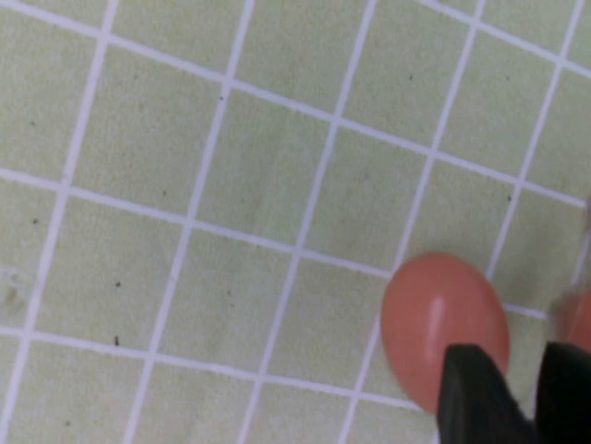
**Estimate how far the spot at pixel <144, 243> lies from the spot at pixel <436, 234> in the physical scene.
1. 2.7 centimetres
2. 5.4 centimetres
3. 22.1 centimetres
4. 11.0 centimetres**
4

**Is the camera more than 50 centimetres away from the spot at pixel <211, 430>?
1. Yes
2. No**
2

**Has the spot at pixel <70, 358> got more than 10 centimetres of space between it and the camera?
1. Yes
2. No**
1

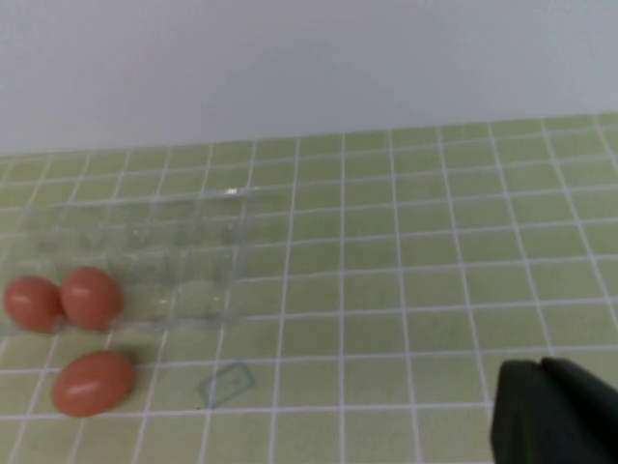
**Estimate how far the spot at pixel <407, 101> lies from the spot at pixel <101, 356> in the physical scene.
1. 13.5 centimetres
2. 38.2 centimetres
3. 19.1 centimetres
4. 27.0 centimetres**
2

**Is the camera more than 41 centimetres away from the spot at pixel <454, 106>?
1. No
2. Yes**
2

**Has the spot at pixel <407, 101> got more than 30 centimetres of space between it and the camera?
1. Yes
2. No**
1

